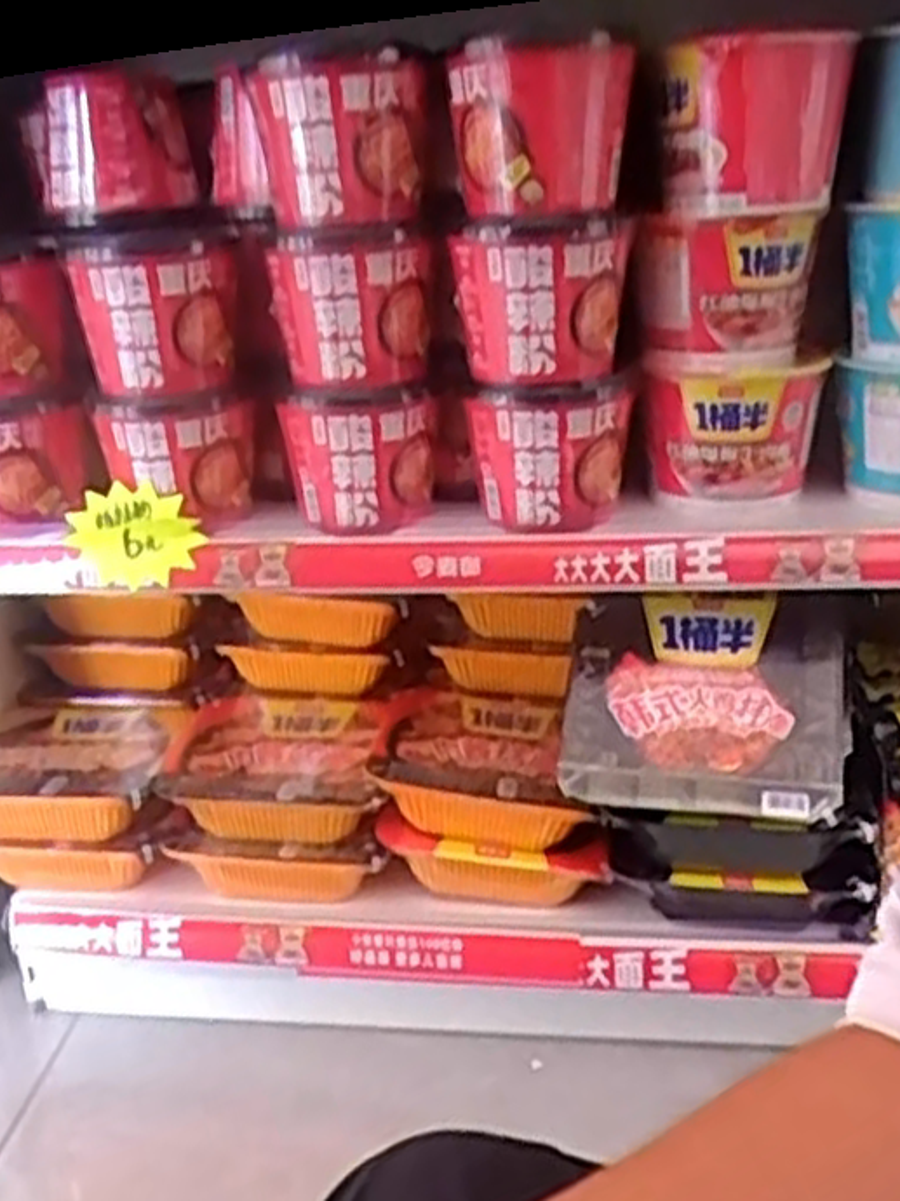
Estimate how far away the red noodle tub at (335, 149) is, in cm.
81.7
